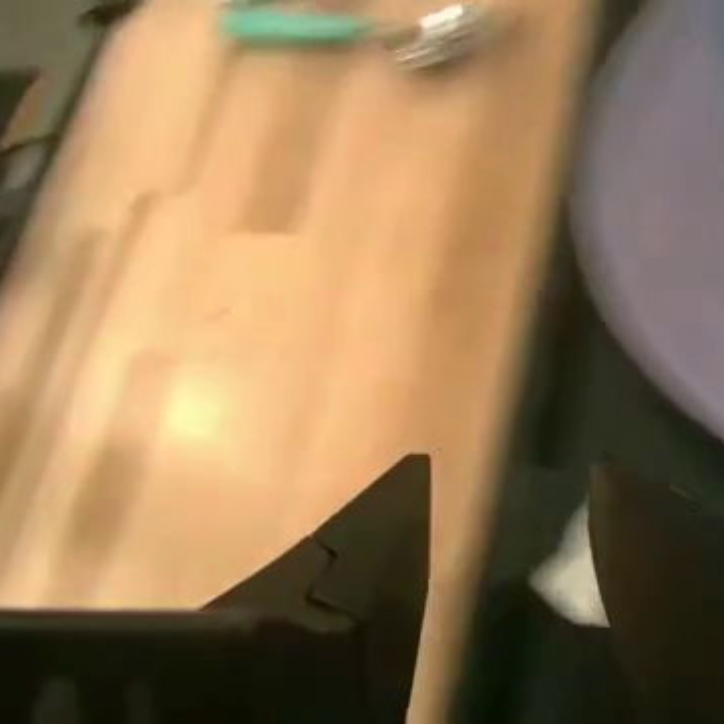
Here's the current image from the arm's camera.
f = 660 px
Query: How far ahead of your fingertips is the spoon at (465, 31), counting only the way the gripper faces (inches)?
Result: 11.6 inches
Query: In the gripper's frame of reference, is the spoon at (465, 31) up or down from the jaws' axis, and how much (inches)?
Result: up 4.0 inches
